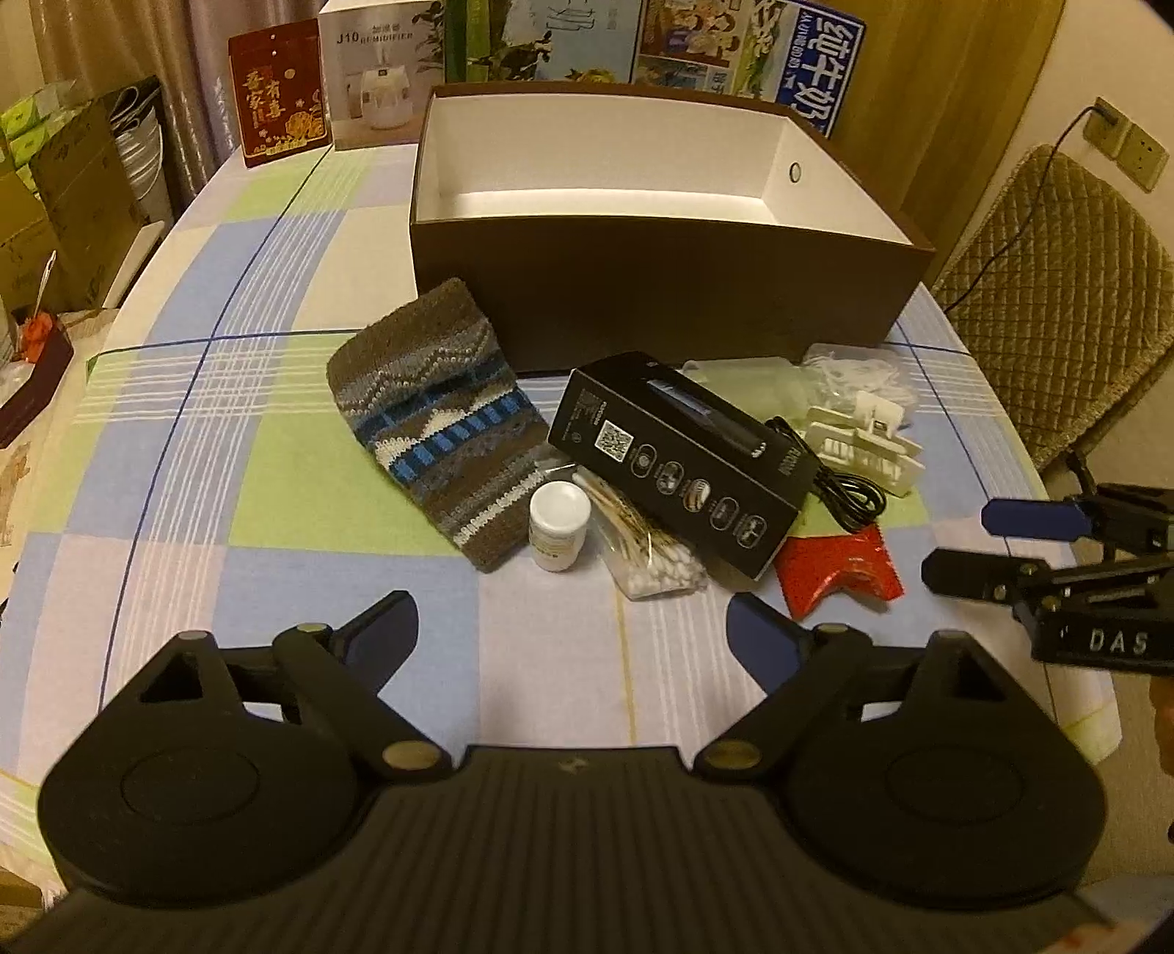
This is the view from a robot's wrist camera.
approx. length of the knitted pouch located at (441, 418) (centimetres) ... 13.8
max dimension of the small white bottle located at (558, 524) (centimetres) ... 4.6
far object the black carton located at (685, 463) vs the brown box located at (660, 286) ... brown box
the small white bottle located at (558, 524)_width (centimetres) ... 2.7
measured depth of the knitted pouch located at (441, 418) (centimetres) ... 28.3
